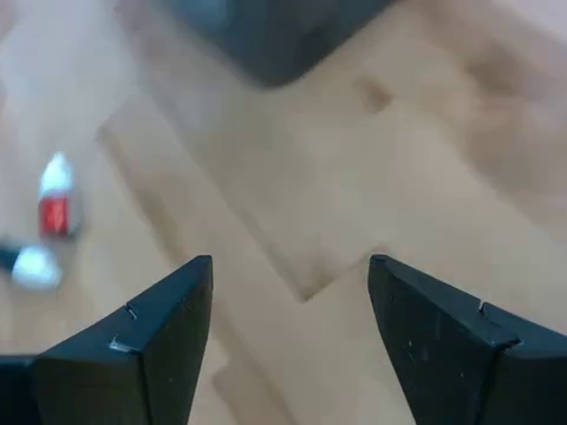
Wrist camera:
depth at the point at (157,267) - 0.195 m
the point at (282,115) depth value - 0.187 m
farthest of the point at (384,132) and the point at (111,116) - the point at (111,116)
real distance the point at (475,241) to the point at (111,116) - 0.203 m
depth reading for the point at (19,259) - 0.205 m
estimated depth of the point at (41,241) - 0.224 m
